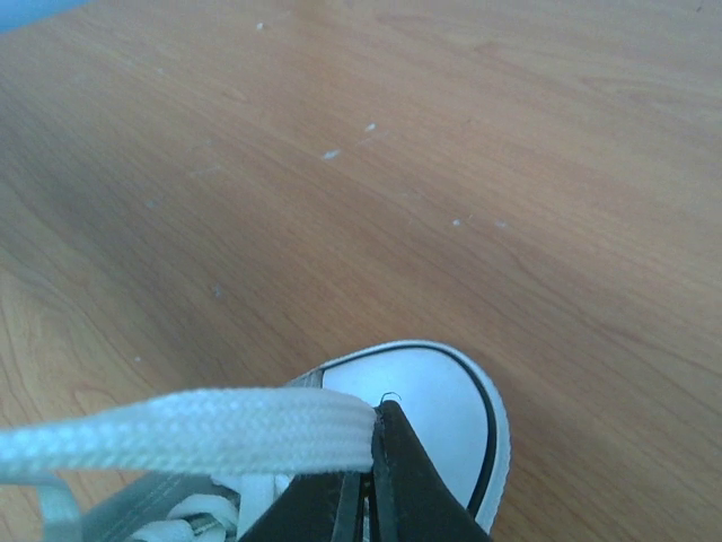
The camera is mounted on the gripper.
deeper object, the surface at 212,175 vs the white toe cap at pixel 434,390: The surface at 212,175.
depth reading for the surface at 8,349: 9 inches.
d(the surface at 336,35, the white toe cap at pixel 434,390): 14 inches.
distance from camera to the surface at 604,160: 11 inches.
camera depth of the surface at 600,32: 15 inches.
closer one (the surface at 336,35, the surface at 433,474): The surface at 433,474.
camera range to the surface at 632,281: 9 inches.
